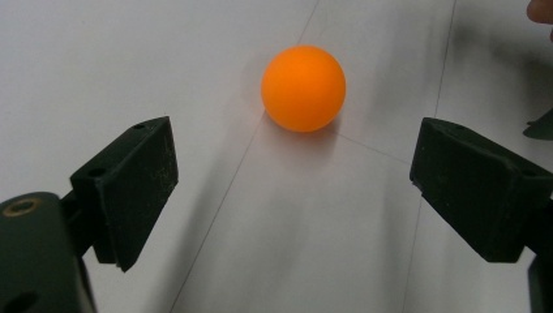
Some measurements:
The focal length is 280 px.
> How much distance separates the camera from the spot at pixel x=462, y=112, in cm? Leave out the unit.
17.3
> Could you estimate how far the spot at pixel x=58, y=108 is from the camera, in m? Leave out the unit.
0.137
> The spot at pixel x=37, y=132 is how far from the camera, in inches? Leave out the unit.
5.1
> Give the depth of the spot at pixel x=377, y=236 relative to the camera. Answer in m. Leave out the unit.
0.136
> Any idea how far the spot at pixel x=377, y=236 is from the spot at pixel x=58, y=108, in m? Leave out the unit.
0.167
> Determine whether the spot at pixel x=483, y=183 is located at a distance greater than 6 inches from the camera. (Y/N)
N
